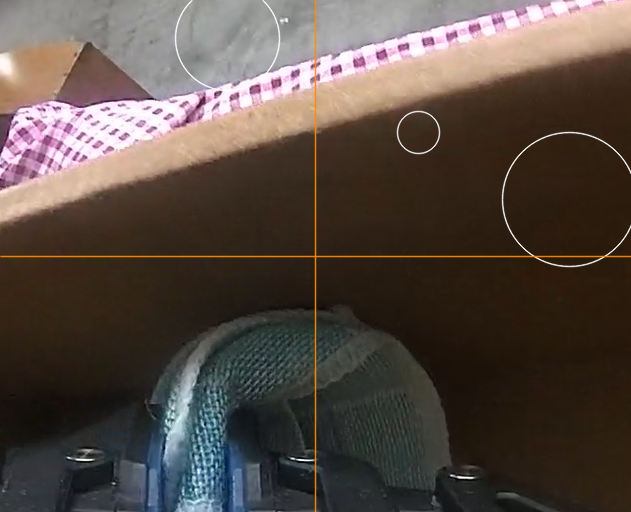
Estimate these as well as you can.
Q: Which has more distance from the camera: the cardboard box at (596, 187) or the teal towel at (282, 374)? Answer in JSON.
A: {"answer": "teal towel"}
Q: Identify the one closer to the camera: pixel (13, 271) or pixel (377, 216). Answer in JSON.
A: {"answer": "pixel (377, 216)"}
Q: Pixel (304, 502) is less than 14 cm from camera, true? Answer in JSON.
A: {"answer": true}
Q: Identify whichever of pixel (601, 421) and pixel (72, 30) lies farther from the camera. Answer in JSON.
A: {"answer": "pixel (72, 30)"}
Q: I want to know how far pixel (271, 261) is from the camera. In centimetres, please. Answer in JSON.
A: {"answer_cm": 14}
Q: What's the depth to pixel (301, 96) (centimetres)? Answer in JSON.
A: {"answer_cm": 11}
